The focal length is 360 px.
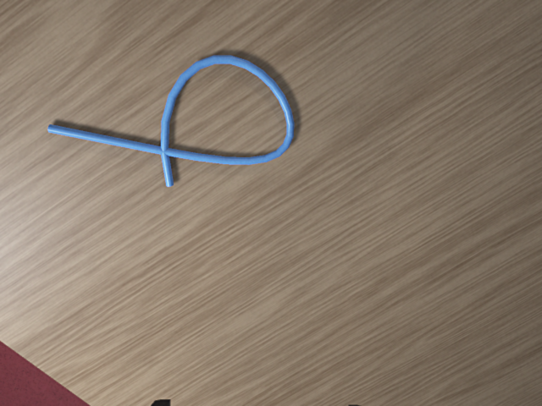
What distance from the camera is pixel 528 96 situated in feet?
0.853

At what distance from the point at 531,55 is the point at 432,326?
0.237 meters

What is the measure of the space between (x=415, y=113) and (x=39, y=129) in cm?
24.8

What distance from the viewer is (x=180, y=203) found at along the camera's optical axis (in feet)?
0.843

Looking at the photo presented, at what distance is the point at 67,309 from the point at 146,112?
0.549ft

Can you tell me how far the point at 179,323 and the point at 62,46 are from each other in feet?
0.705

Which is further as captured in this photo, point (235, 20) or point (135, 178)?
point (135, 178)

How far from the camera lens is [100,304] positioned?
0.281 meters

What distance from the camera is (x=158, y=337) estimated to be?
11.83 inches

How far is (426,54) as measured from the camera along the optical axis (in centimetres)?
23.9

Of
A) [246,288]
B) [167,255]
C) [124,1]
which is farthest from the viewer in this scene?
[246,288]

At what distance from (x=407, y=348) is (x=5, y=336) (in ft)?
1.131

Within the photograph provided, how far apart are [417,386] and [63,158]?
38.1 cm

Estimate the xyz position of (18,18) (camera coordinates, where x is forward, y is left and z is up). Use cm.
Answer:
(20.2, 14.1, 10.3)

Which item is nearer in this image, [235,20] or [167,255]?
[235,20]

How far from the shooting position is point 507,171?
28.2 cm

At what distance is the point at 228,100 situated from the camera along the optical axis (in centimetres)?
23.4

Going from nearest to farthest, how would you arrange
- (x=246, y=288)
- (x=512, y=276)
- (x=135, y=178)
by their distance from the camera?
(x=135, y=178) → (x=246, y=288) → (x=512, y=276)

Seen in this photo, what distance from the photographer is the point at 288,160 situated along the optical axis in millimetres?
255

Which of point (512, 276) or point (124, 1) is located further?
point (512, 276)

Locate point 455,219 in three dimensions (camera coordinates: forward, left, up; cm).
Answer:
(29.4, -15.0, -1.3)

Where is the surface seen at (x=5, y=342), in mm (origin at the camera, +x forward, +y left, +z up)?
(283, 208, -110)

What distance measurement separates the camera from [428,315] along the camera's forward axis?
33.2 centimetres
